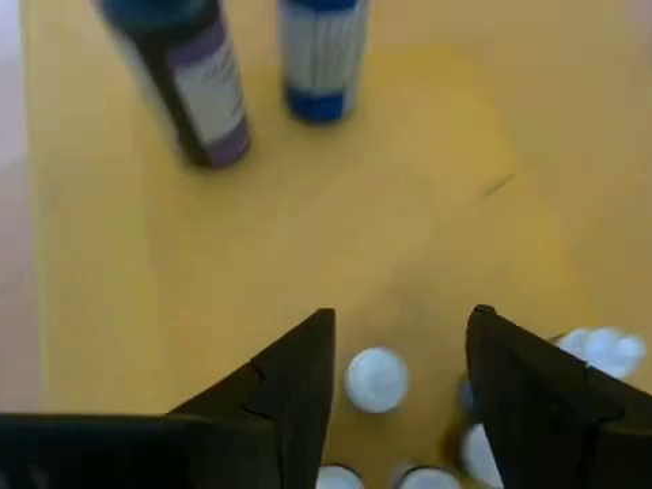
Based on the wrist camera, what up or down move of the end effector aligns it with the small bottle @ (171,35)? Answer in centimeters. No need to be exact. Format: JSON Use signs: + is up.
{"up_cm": 7}
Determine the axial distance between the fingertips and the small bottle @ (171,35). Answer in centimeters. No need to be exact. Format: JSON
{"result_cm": 4}
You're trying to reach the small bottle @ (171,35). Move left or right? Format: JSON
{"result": "left"}
